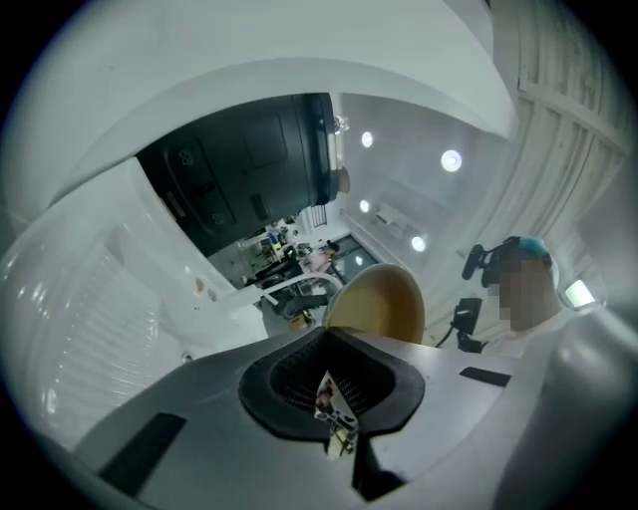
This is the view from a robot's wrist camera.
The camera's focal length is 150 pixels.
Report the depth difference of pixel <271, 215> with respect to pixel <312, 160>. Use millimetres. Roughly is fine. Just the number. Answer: 76
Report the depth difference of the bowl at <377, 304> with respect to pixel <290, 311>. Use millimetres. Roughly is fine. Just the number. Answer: -1446
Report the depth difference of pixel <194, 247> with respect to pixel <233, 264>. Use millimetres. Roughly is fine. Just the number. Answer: -1669
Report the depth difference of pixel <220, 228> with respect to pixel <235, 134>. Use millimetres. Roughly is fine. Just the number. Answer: 158
